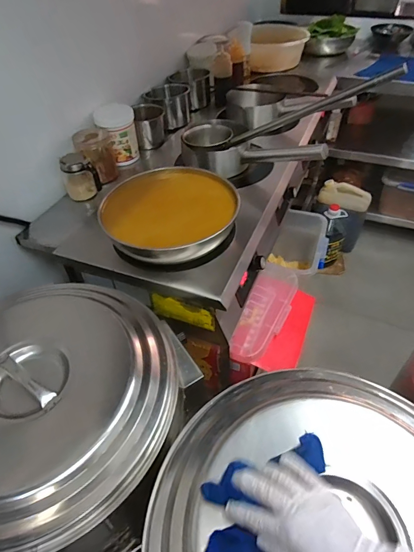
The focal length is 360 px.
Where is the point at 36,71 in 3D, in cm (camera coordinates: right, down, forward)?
(-44.6, -53.6, 94.6)

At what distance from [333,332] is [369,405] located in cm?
115.7

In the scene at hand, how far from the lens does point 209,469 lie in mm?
446

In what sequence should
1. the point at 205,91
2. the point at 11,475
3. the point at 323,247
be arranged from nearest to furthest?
the point at 11,475, the point at 323,247, the point at 205,91

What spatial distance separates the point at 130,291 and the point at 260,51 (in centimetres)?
131.6

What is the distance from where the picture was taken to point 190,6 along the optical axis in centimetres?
175.5

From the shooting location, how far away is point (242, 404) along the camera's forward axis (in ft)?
1.699

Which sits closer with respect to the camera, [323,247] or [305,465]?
[305,465]

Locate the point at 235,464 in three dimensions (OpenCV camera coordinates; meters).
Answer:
(0.035, 0.225, 0.431)

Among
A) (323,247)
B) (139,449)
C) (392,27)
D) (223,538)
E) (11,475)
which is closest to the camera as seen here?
(223,538)

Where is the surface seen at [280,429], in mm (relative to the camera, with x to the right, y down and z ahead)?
(98, 205, 481)

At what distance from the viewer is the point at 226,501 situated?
1.337ft

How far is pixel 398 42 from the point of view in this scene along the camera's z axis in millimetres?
1804

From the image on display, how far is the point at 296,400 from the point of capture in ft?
1.654

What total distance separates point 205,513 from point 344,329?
1.345 meters

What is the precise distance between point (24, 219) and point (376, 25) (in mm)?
1911

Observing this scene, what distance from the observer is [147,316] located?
0.644 meters

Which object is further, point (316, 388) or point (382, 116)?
point (382, 116)

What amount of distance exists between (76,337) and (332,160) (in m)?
1.688

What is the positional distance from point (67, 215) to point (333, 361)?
1201 millimetres

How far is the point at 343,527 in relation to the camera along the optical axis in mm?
352

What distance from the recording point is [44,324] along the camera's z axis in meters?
0.851

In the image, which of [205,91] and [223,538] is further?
[205,91]
